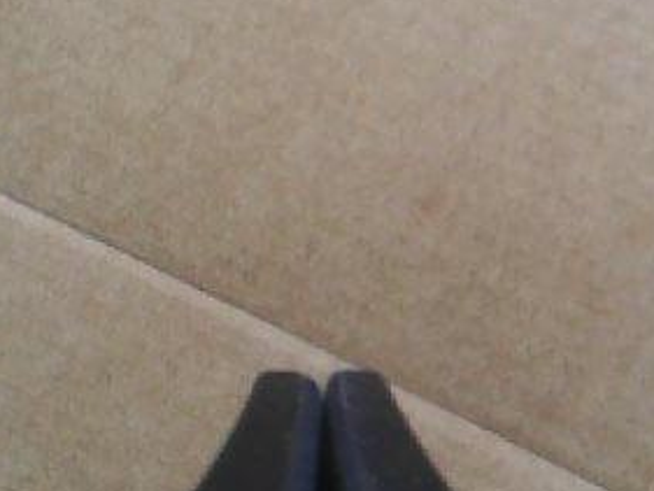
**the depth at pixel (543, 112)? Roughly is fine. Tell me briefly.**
Pixel (543, 112) sits about 21 centimeters away.

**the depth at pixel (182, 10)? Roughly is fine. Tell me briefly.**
Pixel (182, 10) sits about 23 centimeters away.

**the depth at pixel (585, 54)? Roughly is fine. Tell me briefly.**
Pixel (585, 54) sits about 21 centimeters away.

